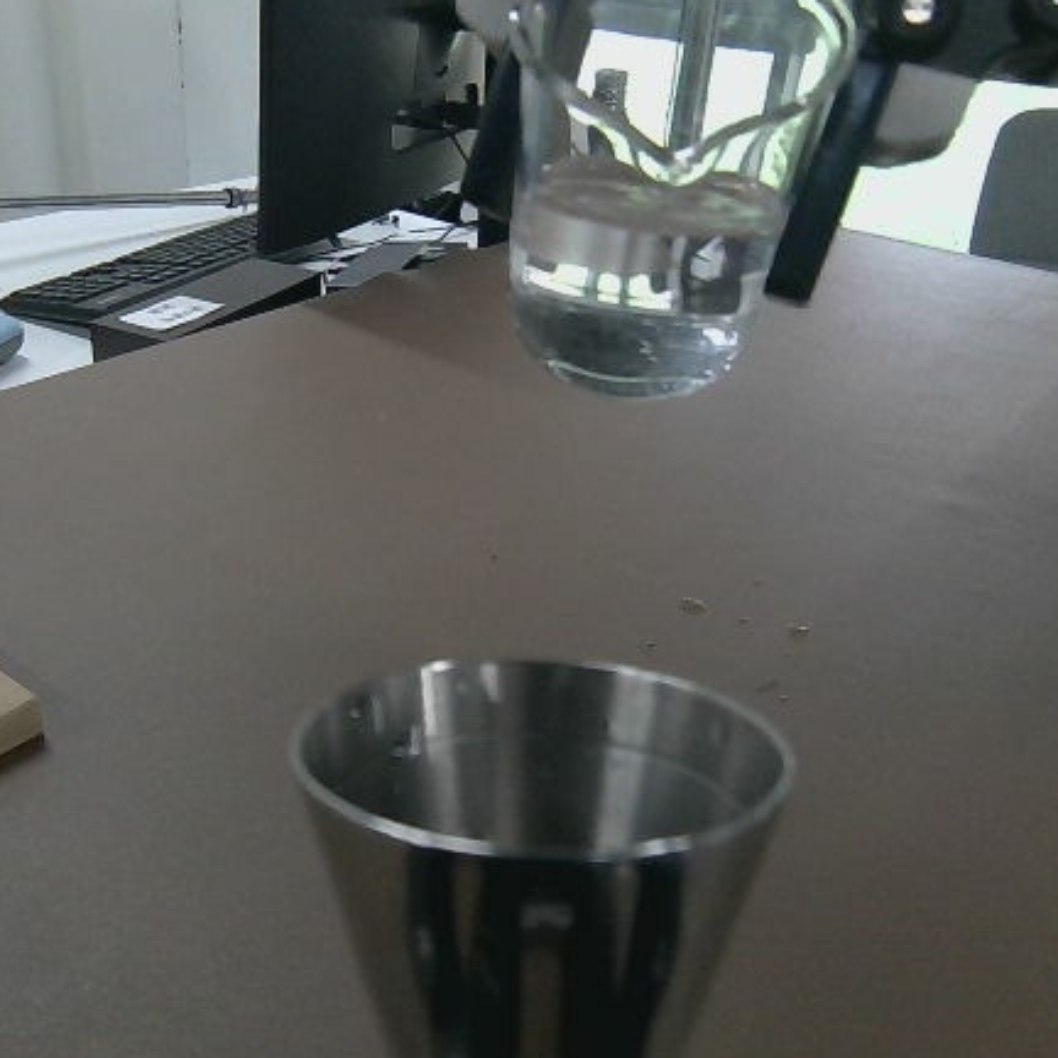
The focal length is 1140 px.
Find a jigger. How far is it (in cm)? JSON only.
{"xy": [544, 831], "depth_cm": 13.8}
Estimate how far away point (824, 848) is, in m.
0.39
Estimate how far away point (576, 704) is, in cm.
13.9
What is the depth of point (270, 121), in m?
0.85
